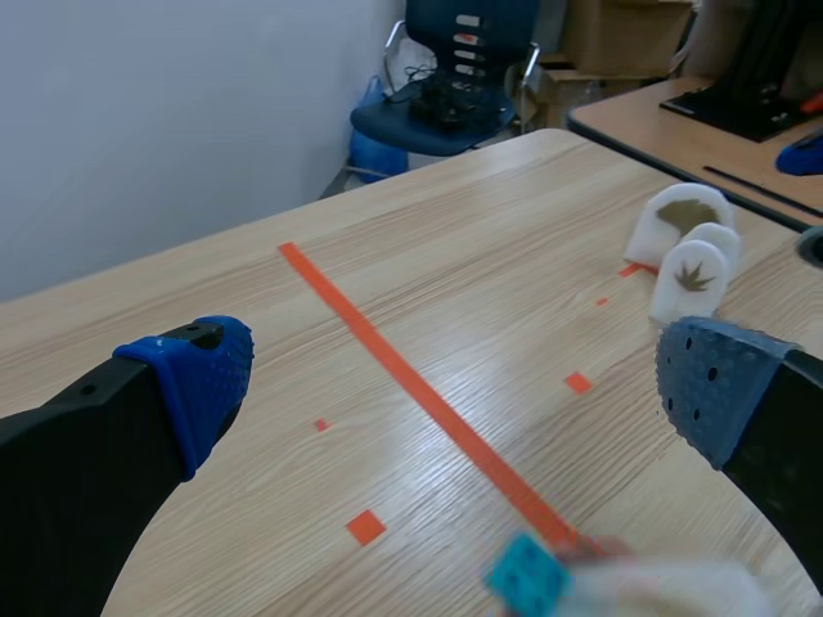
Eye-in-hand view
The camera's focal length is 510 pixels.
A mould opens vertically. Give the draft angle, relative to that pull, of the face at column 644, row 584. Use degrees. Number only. 89
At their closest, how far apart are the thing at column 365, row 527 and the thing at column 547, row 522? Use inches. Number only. 3.2
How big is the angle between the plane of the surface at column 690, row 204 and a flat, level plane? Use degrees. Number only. 88
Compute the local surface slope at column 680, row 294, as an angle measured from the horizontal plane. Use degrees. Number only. 86
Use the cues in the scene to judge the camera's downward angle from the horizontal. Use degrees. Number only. 42
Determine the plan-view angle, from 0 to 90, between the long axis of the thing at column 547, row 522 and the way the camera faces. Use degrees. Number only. 38
